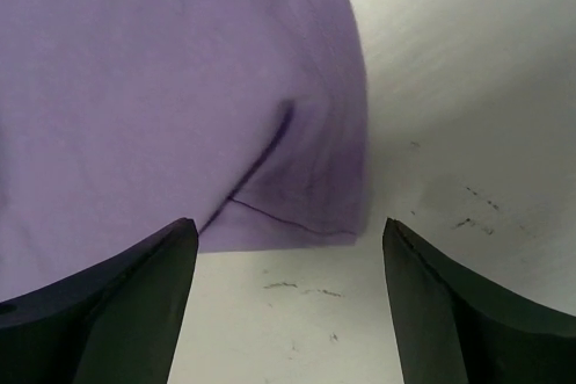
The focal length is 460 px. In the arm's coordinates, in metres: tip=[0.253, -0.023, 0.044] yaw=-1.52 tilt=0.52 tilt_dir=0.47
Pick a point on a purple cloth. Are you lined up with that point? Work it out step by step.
Purple cloth: pixel (150, 58)
Going straight down, the gripper lands at: (308, 196)
Gap right in the image ~ -0.062 m
Gap up in the image ~ 0.048 m
Image right, in the arm's axes = (cos(yaw), sin(yaw)) = (cos(-1.52), sin(-1.52)) = (0.051, -0.999)
Image up, in the arm's axes = (-sin(yaw), cos(yaw)) = (0.999, 0.051)
Move = gap right * image right + gap up * image up = -0.062 * (0.051, -0.999) + 0.048 * (0.999, 0.051) = (0.045, 0.064) m
Target = tip + move = (0.253, -0.023) + (0.045, 0.064) = (0.298, 0.041) m
Length of the move = sqrt(0.045**2 + 0.064**2) = 0.078 m
Lined up (within 0.02 m)? 0.078 >= 0.02, so no
